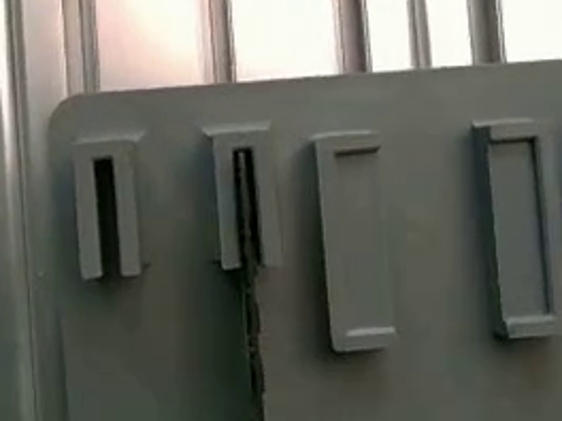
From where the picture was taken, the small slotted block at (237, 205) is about 22.2 centimeters away.
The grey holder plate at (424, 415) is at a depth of 25.1 centimeters.
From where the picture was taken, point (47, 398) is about 24.2 centimeters away.
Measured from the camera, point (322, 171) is 23.3 centimeters away.
